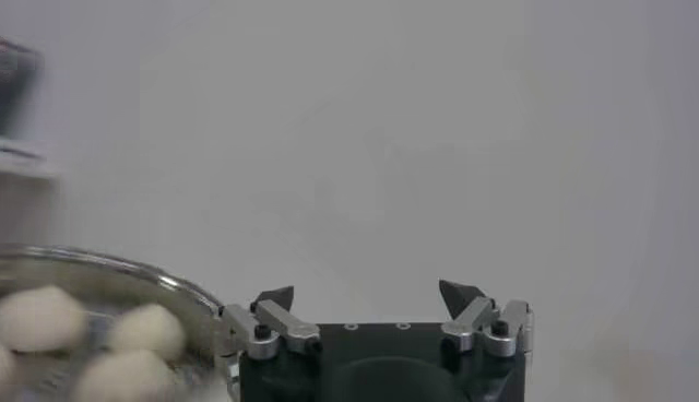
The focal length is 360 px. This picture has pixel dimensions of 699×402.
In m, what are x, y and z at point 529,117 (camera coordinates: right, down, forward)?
(0.262, -0.134, 0.531)

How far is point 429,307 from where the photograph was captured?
54.6 centimetres

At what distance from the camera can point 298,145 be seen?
0.668 metres

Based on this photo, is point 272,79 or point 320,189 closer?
point 320,189

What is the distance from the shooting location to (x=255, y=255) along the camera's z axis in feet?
2.162

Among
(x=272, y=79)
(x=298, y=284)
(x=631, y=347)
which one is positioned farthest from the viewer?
(x=272, y=79)

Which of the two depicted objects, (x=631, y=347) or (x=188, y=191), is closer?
(x=631, y=347)

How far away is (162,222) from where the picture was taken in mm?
731

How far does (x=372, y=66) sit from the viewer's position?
2.097 feet

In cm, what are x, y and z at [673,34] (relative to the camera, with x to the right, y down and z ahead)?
(42.6, -23.0, 47.4)

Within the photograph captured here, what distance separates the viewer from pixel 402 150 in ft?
1.952

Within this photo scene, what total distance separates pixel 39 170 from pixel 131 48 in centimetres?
35.2

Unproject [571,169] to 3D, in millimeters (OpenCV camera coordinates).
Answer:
(308, -53, 501)

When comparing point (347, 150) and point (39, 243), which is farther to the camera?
point (39, 243)

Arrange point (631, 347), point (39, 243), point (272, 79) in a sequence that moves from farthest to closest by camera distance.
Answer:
point (39, 243) → point (272, 79) → point (631, 347)

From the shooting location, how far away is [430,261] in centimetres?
55.4

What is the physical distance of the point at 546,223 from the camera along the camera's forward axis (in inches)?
19.85

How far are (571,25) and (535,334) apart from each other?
450 mm

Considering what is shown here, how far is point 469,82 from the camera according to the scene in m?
0.571

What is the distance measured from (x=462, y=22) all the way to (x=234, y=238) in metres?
0.551

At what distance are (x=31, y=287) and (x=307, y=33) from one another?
1.948 ft

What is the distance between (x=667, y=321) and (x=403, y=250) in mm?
345

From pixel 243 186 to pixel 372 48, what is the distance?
35.1cm
